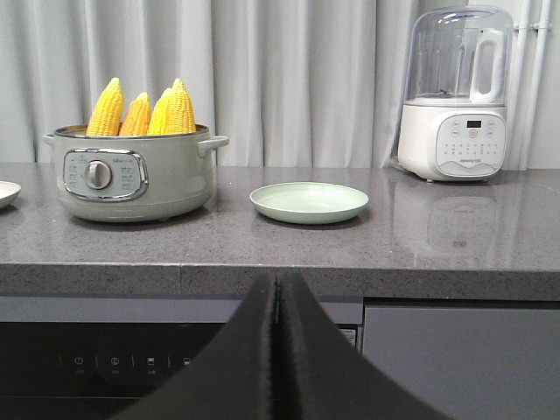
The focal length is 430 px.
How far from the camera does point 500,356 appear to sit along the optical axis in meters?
0.551

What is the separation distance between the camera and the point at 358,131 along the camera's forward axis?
1.103m

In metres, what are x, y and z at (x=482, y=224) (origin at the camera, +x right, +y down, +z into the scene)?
(0.314, 0.043, 0.677)

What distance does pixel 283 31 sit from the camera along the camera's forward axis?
1.061 meters

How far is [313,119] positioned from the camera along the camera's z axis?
110.9 centimetres

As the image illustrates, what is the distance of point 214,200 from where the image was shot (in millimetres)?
792

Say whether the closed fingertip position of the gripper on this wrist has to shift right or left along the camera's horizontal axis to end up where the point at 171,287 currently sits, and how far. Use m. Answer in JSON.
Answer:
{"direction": "left", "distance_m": 0.131}

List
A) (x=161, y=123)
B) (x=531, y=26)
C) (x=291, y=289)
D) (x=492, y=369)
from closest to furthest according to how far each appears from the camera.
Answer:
1. (x=291, y=289)
2. (x=492, y=369)
3. (x=161, y=123)
4. (x=531, y=26)

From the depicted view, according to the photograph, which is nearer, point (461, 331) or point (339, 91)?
point (461, 331)

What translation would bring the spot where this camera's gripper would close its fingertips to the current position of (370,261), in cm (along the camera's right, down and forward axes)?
(11.1, 4.9, 41.3)

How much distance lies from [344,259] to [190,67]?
0.725 meters

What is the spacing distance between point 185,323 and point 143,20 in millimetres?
771

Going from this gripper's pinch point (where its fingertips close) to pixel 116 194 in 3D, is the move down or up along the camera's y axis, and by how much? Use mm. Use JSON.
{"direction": "up", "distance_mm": 33}

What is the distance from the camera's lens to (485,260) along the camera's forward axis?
0.539 meters

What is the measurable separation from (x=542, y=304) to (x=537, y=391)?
0.125 metres

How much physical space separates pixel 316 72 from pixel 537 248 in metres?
0.670

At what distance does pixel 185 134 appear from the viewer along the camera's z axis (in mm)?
645

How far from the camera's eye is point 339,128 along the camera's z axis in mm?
1114

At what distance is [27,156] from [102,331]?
78.2 cm

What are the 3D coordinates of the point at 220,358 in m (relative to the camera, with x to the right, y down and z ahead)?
(-0.010, 0.028, 0.075)

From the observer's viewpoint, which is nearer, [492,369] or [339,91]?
[492,369]

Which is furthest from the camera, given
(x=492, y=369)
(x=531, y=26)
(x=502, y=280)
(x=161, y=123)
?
(x=531, y=26)

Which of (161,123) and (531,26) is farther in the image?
(531,26)

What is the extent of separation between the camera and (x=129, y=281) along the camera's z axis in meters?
0.524

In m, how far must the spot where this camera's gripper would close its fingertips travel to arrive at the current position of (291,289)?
0.017

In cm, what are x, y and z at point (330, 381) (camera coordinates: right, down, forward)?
(0.8, 2.9, 6.8)

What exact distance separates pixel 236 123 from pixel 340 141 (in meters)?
0.272
